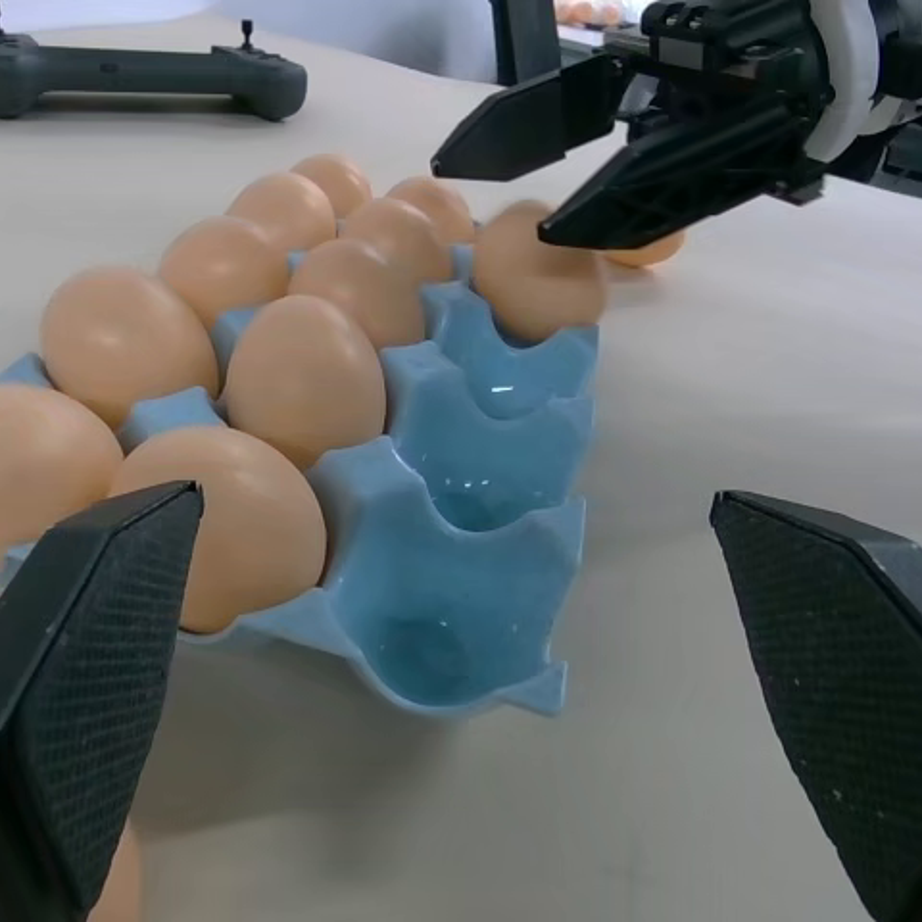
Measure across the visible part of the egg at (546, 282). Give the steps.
Actual size ~ 4.7 cm
Opposite edges: (498, 213), (576, 325)
Apparent size = sqrt((576 - 498)**2 + (325 - 213)**2) = 136 px
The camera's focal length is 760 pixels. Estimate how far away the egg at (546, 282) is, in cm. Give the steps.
Distance = focal length * actual size / apparent size = 760 * 4.7 / 136 = 26.3 cm
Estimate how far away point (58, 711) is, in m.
0.063
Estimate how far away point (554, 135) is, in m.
0.273
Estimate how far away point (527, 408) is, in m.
0.224
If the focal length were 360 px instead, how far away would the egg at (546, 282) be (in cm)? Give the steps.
Distance = focal length * actual size / apparent size = 360 * 4.7 / 136 = 12.4 cm
